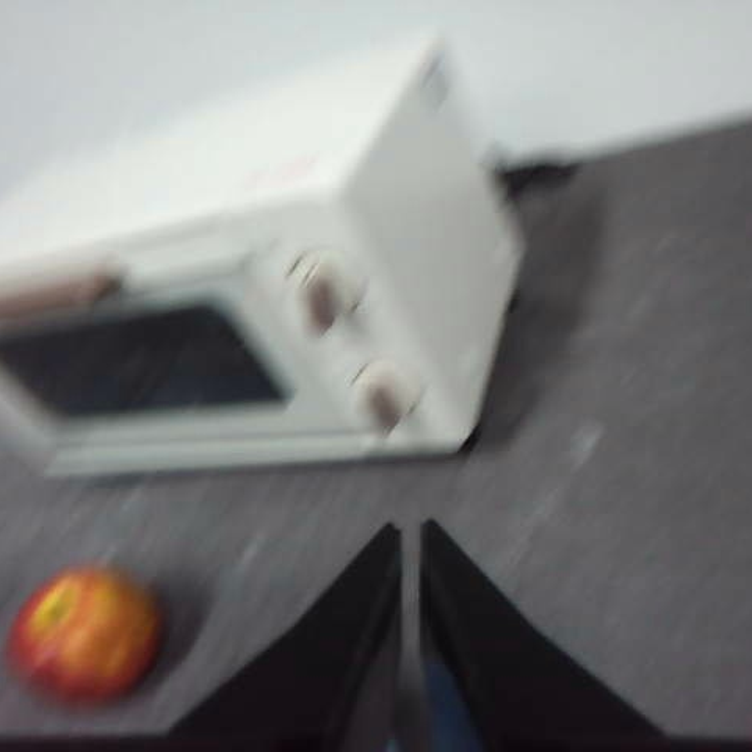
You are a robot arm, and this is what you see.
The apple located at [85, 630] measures 0.077 m across.
